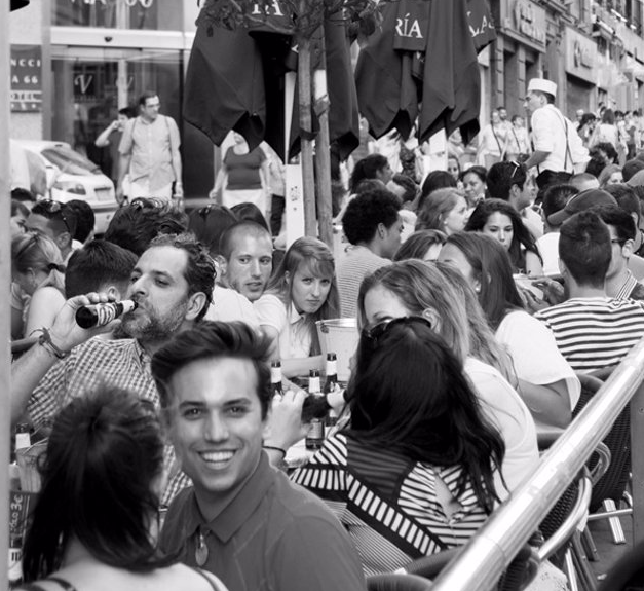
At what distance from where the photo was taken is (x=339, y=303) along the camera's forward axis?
6.87 metres

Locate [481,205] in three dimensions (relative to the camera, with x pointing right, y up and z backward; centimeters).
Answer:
(91, 52, -839)

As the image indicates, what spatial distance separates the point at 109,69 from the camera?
70.9 ft

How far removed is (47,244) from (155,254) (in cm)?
238

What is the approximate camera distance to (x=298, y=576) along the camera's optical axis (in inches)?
104

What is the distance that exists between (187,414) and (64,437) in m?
0.72

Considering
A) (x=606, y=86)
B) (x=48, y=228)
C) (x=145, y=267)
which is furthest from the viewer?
(x=606, y=86)

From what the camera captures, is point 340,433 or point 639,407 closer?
point 340,433

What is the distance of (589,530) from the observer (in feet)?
19.6

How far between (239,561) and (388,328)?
3.31 feet

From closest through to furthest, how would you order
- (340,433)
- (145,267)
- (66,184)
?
(340,433) < (145,267) < (66,184)

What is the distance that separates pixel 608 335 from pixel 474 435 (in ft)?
8.75

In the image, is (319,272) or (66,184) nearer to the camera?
(319,272)

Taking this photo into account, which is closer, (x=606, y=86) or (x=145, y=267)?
(x=145, y=267)

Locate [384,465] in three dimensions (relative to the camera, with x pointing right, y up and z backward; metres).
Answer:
(0.15, -0.39, -3.42)

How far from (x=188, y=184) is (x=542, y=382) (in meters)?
18.1

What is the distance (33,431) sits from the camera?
472 centimetres

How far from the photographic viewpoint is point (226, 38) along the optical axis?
341 inches

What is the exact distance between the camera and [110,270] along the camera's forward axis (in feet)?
17.0

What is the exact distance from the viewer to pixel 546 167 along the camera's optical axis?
580 inches

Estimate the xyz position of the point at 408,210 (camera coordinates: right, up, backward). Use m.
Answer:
(0.72, 0.71, -12.19)

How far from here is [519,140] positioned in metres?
21.6

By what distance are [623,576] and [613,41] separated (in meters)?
56.3
